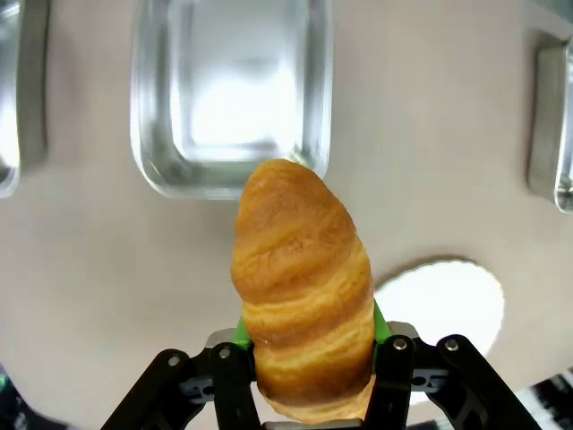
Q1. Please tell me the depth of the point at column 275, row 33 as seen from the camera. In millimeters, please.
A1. around 224 millimeters

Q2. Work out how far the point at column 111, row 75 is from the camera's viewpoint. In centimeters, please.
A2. around 22.4 centimeters

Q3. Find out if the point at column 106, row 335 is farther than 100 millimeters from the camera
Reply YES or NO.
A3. YES

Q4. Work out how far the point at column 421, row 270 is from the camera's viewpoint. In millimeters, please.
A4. around 295 millimeters

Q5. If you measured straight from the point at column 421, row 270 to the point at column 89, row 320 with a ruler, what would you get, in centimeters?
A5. around 35.2 centimeters

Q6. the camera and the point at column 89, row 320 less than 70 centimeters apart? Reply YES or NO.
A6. YES

